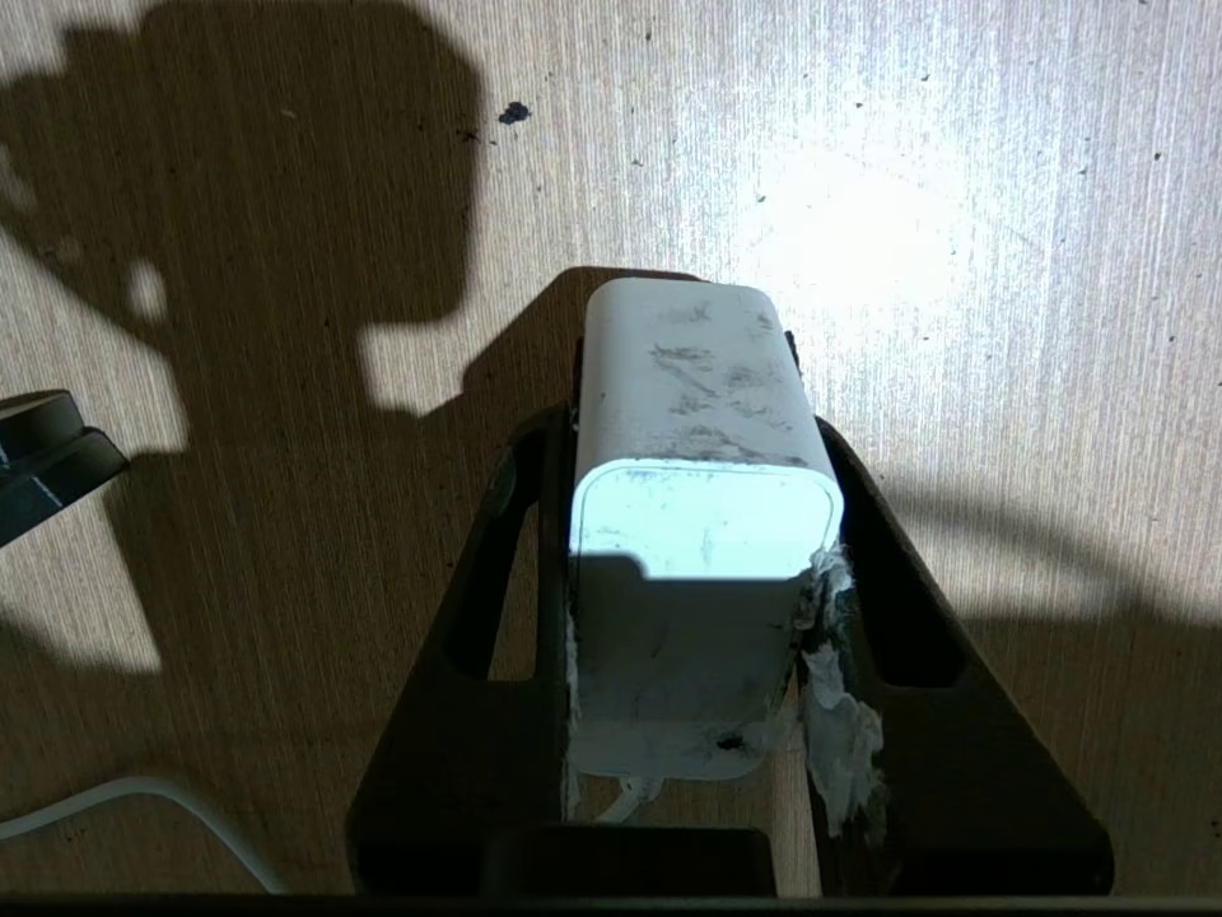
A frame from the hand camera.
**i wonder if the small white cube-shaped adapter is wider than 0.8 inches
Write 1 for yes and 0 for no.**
1

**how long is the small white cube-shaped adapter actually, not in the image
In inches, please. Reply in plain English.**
Physically, the small white cube-shaped adapter is about 2.8 inches in length.

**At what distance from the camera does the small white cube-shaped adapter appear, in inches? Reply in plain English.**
The distance from the camera to the small white cube-shaped adapter is 3.7 inches.

